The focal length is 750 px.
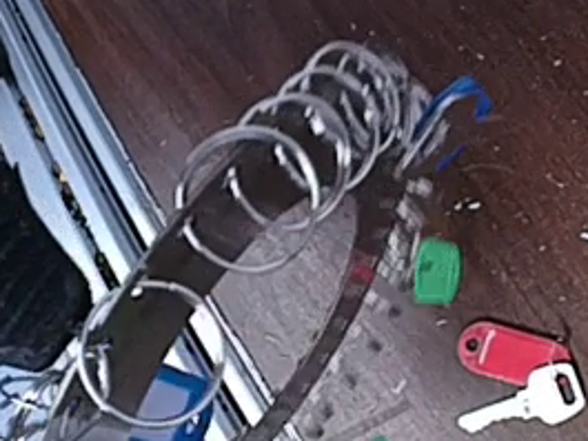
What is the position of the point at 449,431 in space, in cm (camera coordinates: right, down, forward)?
(6.8, 9.2, 31.5)

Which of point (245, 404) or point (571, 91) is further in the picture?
point (245, 404)

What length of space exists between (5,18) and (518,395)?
0.36m

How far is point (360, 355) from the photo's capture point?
33.2 centimetres

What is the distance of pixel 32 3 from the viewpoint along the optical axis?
42.2cm

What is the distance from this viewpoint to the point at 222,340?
13.96 inches

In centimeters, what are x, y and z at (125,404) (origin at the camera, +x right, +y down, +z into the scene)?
(-2.6, 2.9, 11.4)

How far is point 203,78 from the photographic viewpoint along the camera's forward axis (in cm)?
37.4

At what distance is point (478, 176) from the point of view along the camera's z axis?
12.59 inches

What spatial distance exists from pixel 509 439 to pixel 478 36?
176 mm

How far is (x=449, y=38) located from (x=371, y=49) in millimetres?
37

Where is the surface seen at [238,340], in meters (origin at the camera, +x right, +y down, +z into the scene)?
(-0.025, 0.056, 0.352)

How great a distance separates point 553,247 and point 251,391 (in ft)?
0.49

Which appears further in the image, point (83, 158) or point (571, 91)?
point (83, 158)

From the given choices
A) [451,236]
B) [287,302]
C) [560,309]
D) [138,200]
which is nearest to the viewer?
[560,309]

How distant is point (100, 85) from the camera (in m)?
0.40

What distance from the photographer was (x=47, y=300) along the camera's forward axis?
10.7 cm

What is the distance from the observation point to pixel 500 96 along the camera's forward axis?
1.044 ft

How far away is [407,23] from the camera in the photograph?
33.6 cm

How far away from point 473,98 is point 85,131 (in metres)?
0.21

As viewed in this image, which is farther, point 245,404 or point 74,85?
point 74,85

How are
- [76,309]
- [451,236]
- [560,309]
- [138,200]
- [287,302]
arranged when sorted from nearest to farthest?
[76,309] < [560,309] < [451,236] < [287,302] < [138,200]

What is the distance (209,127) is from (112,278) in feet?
0.31
